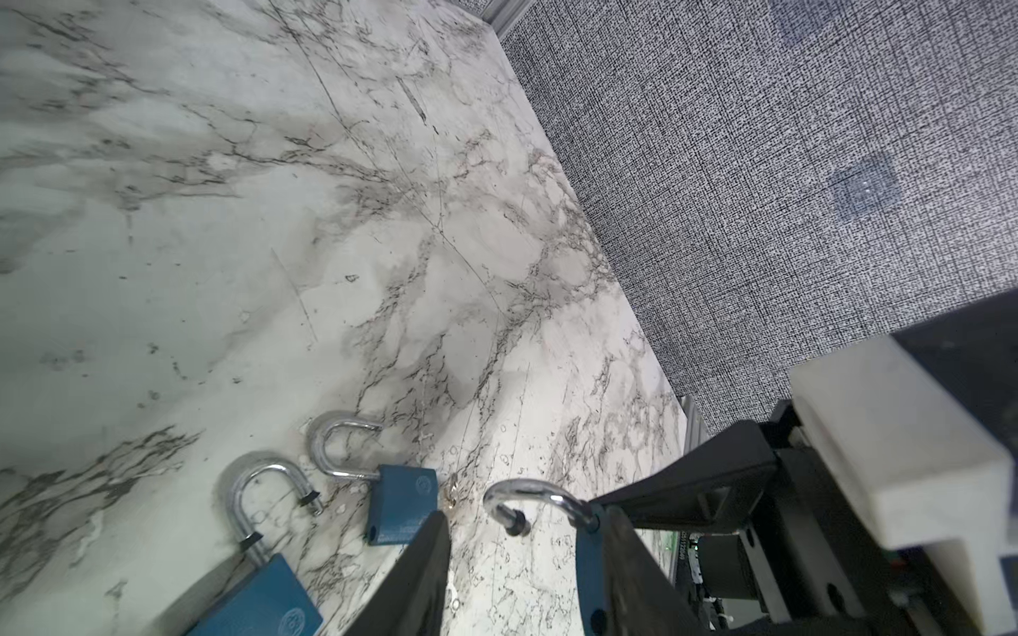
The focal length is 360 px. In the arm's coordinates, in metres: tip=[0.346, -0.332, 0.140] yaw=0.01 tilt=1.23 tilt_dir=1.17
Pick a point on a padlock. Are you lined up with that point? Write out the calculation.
Padlock: pixel (404, 488)
Spot straight below the gripper: (521, 531)
Gap right in the image ~ 0.035 m (measured in the arm's xy plane; from this camera angle, the point appears left of the landing spot)
Gap up in the image ~ 0.029 m
Image right, in the arm's axes = (cos(yaw), sin(yaw)) = (cos(0.01), sin(0.01)) = (1.000, 0.010)
Image up, in the arm's axes = (-sin(yaw), cos(yaw)) = (-0.010, 1.000)
Move = gap right * image right + gap up * image up = 0.035 * (1.000, 0.010) + 0.029 * (-0.010, 1.000) = (0.035, 0.029) m
Target = tip + move = (0.346, -0.332) + (0.035, 0.029) = (0.381, -0.303) m
Distance to move = sqrt(0.035**2 + 0.029**2) = 0.045 m
Lined up (within 0.02 m)? 0.045 >= 0.02, so no
